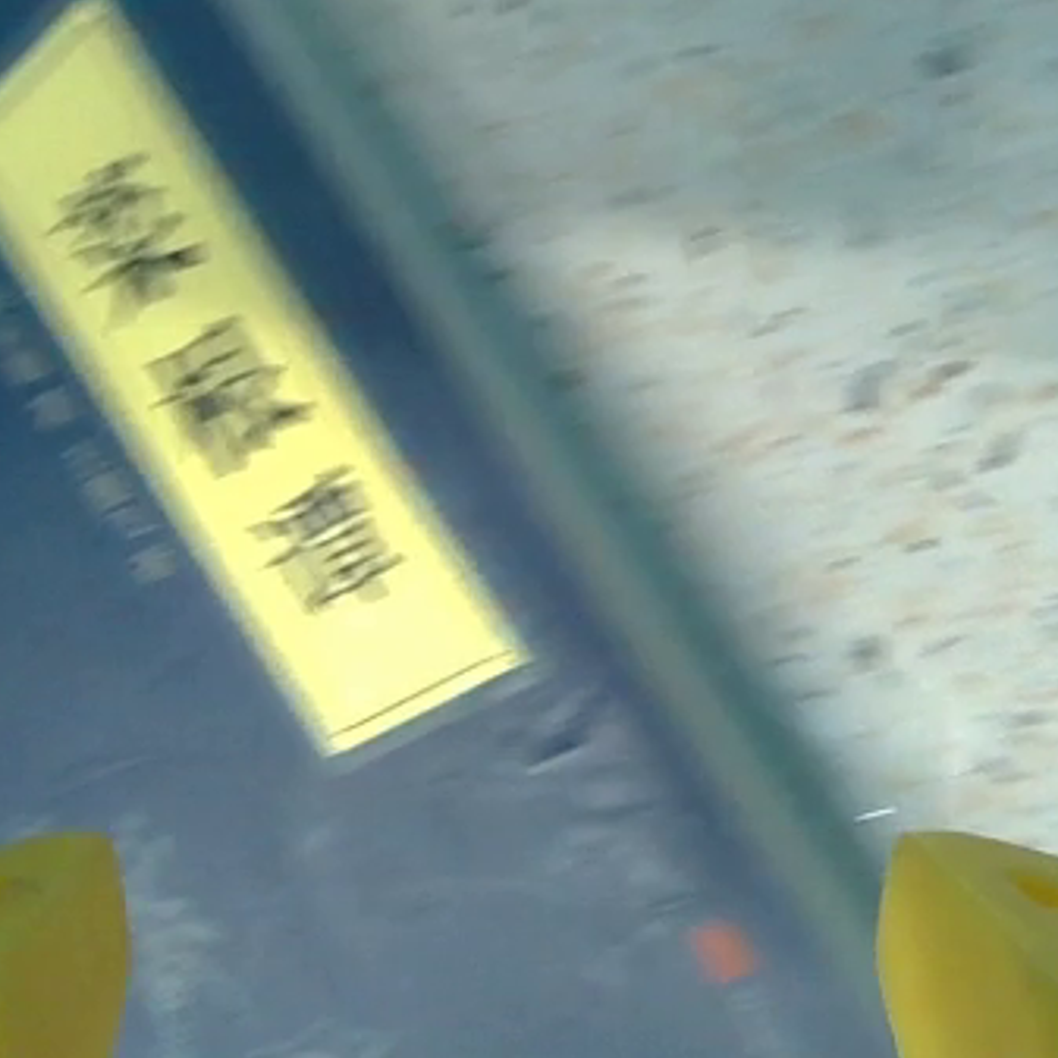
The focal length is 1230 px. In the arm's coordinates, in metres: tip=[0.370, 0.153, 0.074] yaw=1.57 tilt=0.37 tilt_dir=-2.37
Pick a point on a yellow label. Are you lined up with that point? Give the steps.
Yellow label: at (202, 353)
Spot straight below the gripper: (612, 658)
Offset right in the image ≈ -0.050 m
Offset up in the image ≈ 0.033 m
Image right, in the arm's axes = (cos(yaw), sin(yaw)) = (cos(1.57), sin(1.57)) = (0.001, 1.000)
Image up, in the arm's axes = (-sin(yaw), cos(yaw)) = (-1.000, 0.001)
Move = offset right × image right + offset up × image up = -0.050 × (0.001, 1.000) + 0.033 × (-1.000, 0.001) = (-0.033, -0.050) m
Target = tip + move = (0.370, 0.153) + (-0.033, -0.050) = (0.337, 0.103) m
Length of the move = √((-0.033)² + (-0.050)²) = 0.060 m
Lined up (within 0.02 m)? 0.060 ≥ 0.02, so no
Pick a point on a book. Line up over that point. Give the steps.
Book: at (83, 431)
Spot straight below the gripper: (612, 658)
Offset right in the image ≈ -0.068 m
Offset up in the image ≈ 0.023 m
Image right, in the arm's axes = (cos(yaw), sin(yaw)) = (cos(1.57), sin(1.57)) = (0.001, 1.000)
Image up, in the arm's axes = (-sin(yaw), cos(yaw)) = (-1.000, 0.001)
Move = offset right × image right + offset up × image up = -0.068 × (0.001, 1.000) + 0.023 × (-1.000, 0.001) = (-0.023, -0.068) m
Target = tip + move = (0.370, 0.153) + (-0.023, -0.068) = (0.347, 0.085) m
Length of the move = √((-0.023)² + (-0.068)²) = 0.072 m
Lined up to begin with (within 0.02 m)? 0.072 ≥ 0.02, so no
